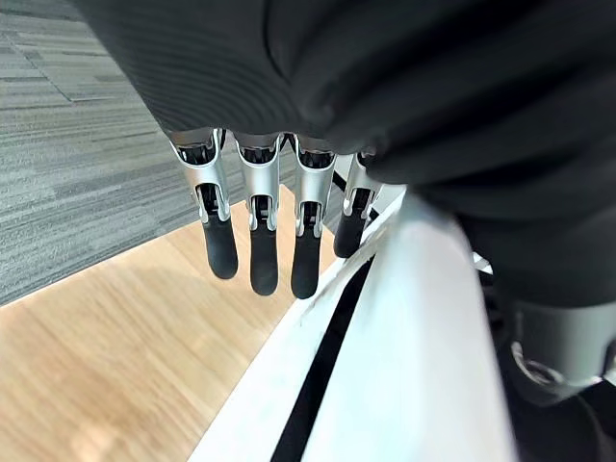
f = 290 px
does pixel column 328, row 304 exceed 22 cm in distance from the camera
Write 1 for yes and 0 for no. 0
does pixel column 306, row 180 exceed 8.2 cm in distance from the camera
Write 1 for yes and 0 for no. 1
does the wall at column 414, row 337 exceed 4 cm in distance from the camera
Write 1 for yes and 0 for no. 1
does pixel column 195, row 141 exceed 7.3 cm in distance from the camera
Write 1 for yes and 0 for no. 1
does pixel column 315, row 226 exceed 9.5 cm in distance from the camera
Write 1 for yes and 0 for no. 1
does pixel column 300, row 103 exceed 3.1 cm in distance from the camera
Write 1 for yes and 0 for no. 1
